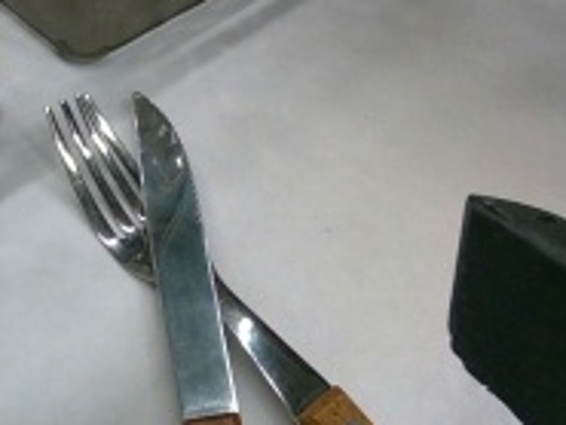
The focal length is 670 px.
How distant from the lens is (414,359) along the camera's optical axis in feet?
0.611

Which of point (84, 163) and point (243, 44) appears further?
point (243, 44)

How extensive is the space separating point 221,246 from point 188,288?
0.078 ft

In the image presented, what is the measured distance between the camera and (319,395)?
6.29 inches

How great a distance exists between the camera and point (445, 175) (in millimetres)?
236

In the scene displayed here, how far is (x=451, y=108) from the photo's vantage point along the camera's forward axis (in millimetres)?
260

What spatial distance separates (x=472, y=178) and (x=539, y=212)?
0.473 ft

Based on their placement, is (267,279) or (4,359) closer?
(4,359)

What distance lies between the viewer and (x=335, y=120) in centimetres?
23.6

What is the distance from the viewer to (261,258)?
0.191 metres

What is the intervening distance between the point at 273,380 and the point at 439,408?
46 millimetres

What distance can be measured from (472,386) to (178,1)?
0.157 m

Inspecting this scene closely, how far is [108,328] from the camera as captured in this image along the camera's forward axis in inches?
6.41

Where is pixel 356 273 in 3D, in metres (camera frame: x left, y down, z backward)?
(-0.020, 0.017, -0.198)

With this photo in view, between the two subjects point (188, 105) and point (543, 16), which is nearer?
point (188, 105)

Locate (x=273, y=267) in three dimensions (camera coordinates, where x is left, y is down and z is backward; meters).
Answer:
(0.003, 0.015, -0.190)

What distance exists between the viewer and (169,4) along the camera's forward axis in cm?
23.3

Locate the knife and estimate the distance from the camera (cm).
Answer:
[182,264], 17.2 cm
